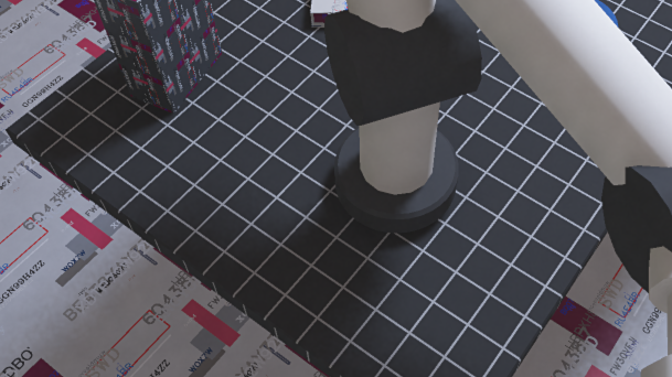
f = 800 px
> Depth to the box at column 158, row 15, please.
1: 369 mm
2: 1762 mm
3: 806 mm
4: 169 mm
3
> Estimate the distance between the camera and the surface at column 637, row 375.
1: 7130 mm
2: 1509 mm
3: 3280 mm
2
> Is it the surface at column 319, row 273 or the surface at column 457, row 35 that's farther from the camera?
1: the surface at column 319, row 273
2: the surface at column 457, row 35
1
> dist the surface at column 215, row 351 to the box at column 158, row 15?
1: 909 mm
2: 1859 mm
1
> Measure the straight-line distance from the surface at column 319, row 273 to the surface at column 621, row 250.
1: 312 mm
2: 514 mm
1
